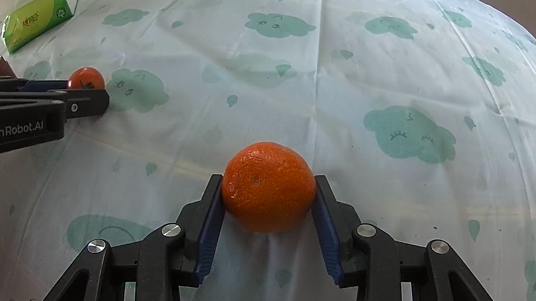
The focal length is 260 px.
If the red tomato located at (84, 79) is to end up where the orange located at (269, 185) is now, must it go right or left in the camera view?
right
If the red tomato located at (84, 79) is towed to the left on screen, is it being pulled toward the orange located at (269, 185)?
no
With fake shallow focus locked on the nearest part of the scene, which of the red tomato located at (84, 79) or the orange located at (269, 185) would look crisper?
the orange
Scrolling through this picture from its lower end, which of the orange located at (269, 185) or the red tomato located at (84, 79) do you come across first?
the orange
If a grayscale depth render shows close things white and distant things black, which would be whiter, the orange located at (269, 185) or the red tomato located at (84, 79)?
the orange
